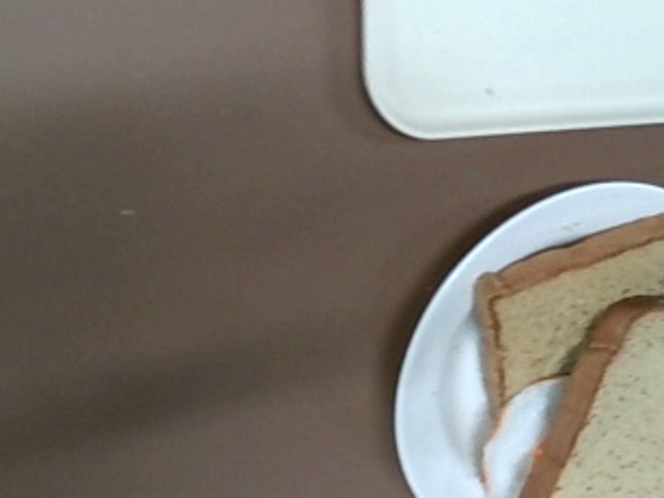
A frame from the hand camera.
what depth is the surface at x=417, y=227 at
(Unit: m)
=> 0.427 metres
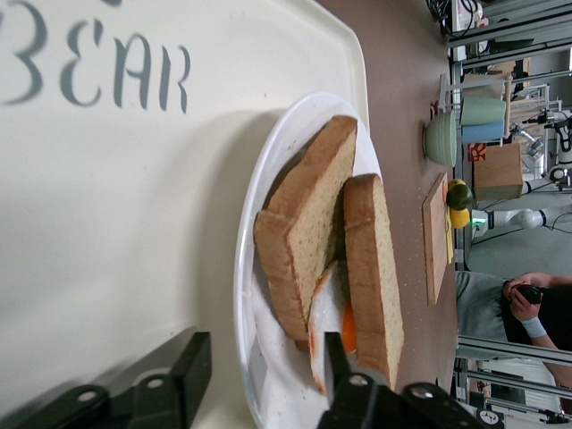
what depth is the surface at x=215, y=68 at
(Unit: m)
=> 0.180 metres
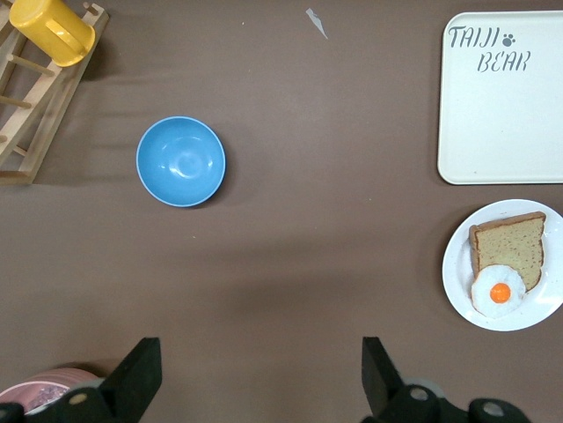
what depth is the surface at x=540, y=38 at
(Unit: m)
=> 0.535 metres
